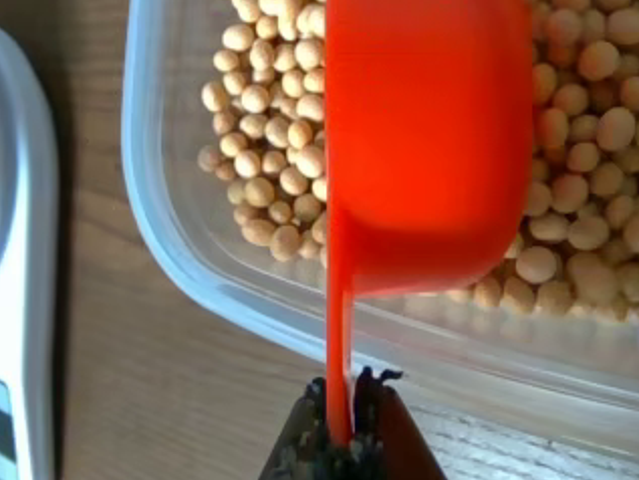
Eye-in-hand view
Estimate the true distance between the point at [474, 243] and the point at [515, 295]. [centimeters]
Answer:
3.6
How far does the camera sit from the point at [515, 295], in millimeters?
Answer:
126
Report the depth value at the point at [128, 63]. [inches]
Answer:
5.8
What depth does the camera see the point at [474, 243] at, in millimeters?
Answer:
96
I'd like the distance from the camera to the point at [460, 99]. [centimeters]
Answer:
9.2
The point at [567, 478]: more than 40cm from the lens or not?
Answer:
No
